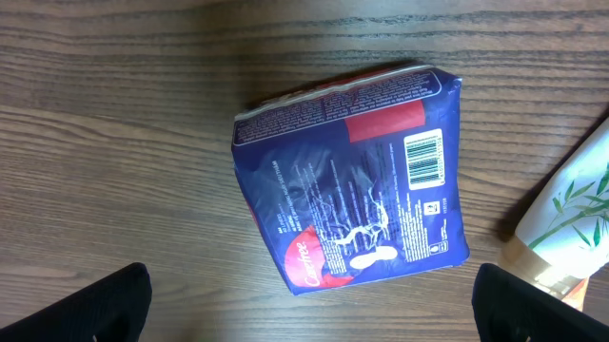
From the camera's view, does the barcode sit left or right of the gripper?
1) right 2) left
=> 1)
Is the offset between the pack and the gripper's pointing line larger than 10 millimeters?
1) No 2) Yes
=> 2)
With a forward move of 200 millimeters, do the fingertips end up short of where they'd be level with the pack?
1) Yes 2) No
=> 2)
